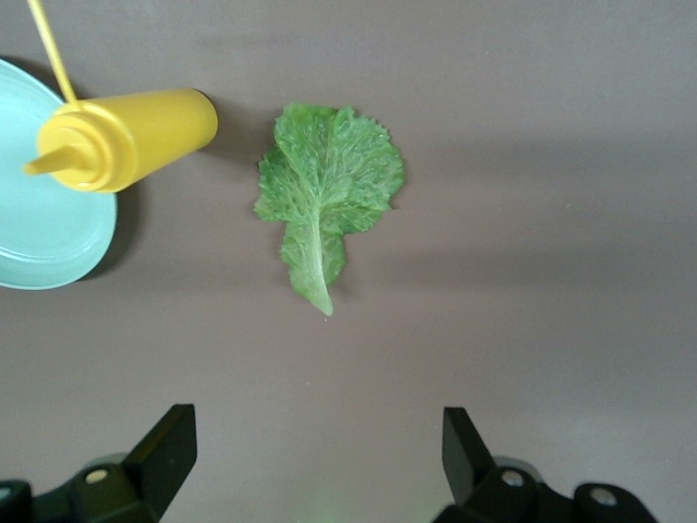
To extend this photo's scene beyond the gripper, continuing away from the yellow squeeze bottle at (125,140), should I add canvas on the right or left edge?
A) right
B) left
A

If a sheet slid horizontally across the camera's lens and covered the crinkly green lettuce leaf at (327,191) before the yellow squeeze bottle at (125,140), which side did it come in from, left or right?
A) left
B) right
B

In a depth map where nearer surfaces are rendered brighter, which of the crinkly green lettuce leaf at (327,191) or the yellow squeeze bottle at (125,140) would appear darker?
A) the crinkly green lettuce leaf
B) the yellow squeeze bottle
A

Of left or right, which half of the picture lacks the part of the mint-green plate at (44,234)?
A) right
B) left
A

